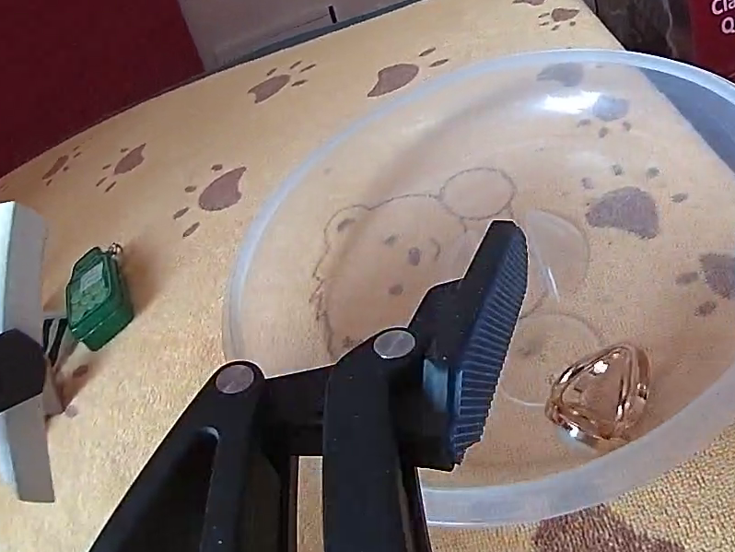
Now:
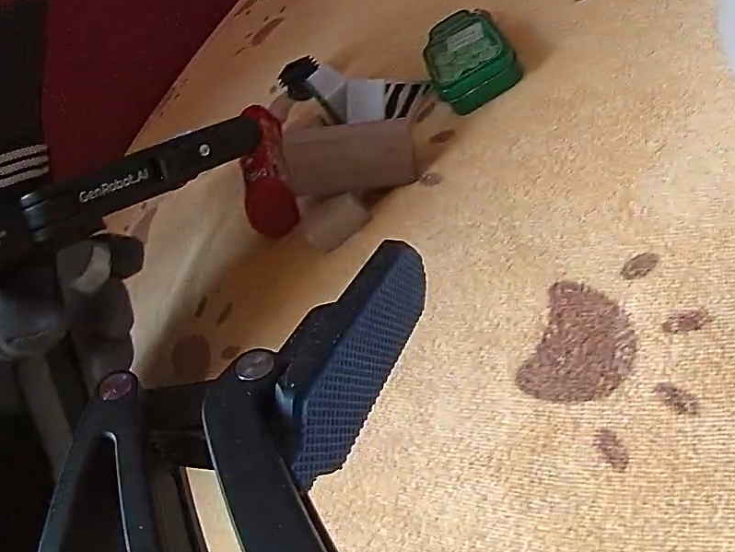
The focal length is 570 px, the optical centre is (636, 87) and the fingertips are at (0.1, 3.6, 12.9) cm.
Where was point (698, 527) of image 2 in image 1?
out of view
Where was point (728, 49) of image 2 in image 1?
[229, 316]
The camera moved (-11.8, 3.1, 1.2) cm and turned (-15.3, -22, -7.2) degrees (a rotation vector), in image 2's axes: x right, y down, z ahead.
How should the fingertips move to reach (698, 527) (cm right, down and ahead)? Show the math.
Same point in image 1: out of view, so can't triangulate
Estimated depth: about 11.7 cm
Right of the camera: about 1.6 cm
Down from the camera: about 11.6 cm
Offset = (right, down, depth) - fingertips = (1.6, 11.6, 11.7) - (0.1, 3.6, 12.9) = (1.5, 8.0, -1.2) cm
Is that point where the fingertips would close? no
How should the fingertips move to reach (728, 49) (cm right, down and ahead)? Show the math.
Same point in image 1: (229, 316)
Lens distortion: too large to triangulate
Estimated depth: about 20.8 cm
Right of the camera = (x - centre x) * depth / focal length = (728 - 636) * 20.8 / 570 = 3.4 cm
Down from the camera = (y - centre y) * depth / focal length = (49 - 87) * 20.8 / 570 = -1.4 cm
Offset = (right, down, depth) - fingertips = (3.4, -1.4, 20.8) - (0.1, 3.6, 12.9) = (3.3, -5.0, 7.9) cm
Is that point where the fingertips would close? no
